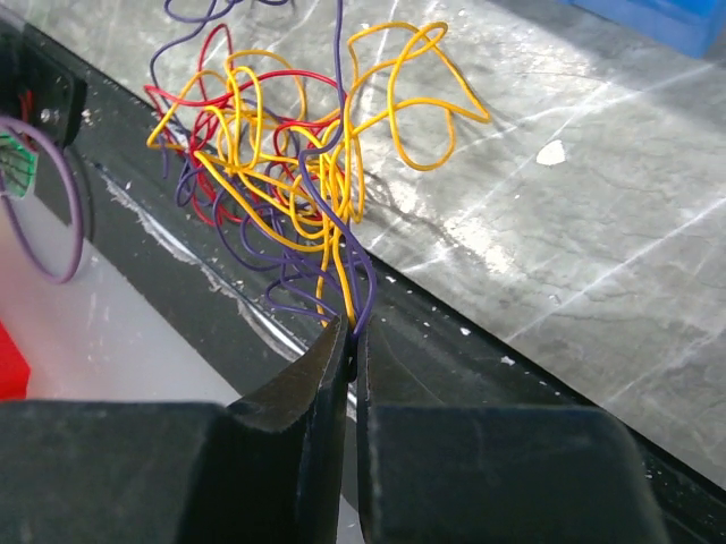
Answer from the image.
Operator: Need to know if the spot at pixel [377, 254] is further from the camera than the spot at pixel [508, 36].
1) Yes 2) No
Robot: 1)
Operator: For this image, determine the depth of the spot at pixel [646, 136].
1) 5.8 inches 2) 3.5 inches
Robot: 1)
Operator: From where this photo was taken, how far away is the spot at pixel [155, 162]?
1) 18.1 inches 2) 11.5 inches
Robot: 2)
